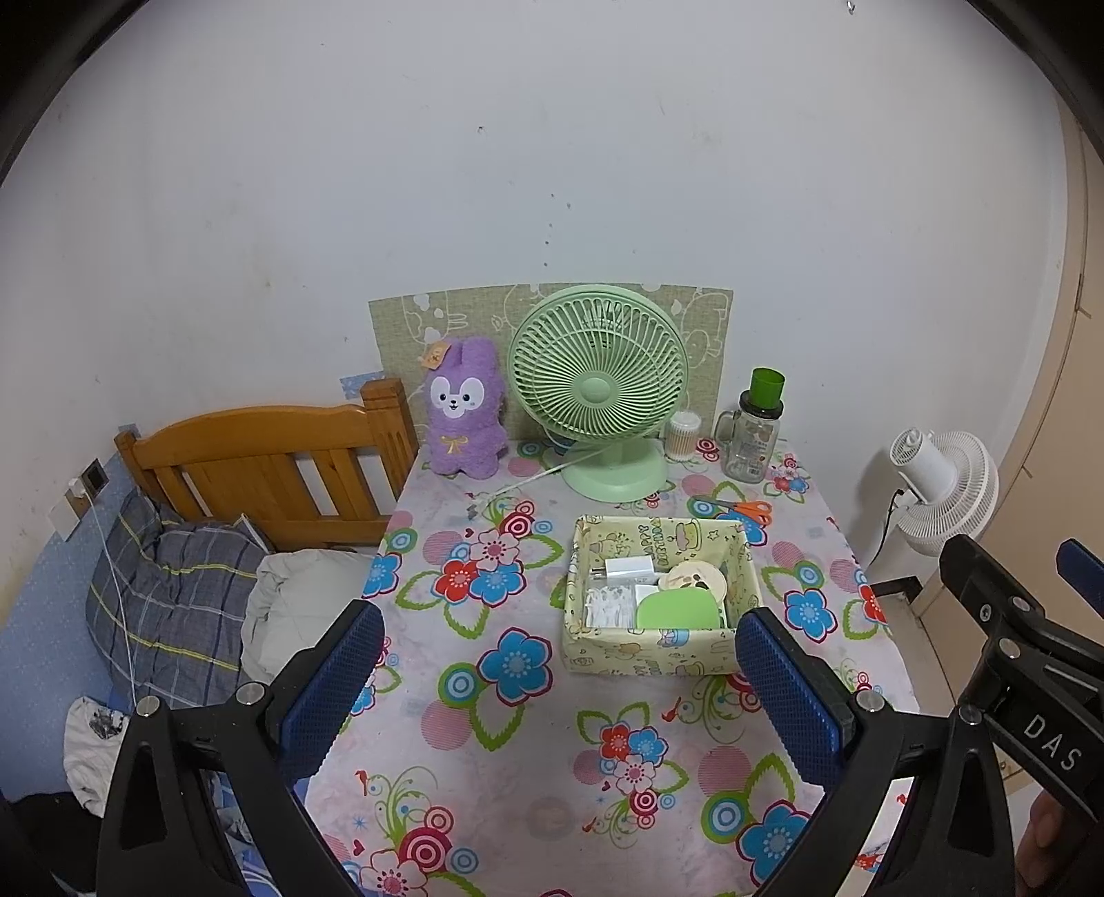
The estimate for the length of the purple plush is 218 millimeters.
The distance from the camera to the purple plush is 638 millimeters.
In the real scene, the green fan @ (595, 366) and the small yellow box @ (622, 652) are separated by 302 millimeters, point to point.
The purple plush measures 118 millimeters across.
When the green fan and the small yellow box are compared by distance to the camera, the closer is the small yellow box.
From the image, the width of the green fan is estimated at 215 millimeters.
